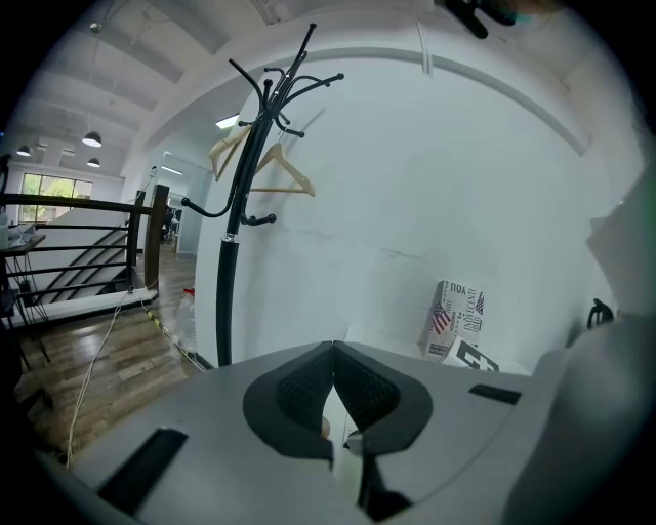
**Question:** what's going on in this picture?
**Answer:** It's a fisheye view from a gripper in a bright white-walled office-like space, with a black coat stand holding wooden hangers, some printed items by the wall, and a railing and wood floor off to the left.

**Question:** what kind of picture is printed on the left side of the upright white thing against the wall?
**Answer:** It has what looks like a red, white and blue striped flag design.

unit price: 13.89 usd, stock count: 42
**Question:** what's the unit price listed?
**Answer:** The unit price is 13.89 usd.

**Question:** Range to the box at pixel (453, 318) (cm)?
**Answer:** 38.2

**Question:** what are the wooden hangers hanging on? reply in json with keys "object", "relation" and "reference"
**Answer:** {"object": "wooden hangers", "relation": "on", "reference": "black coat stand"}

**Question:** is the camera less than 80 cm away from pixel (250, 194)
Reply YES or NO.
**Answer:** YES

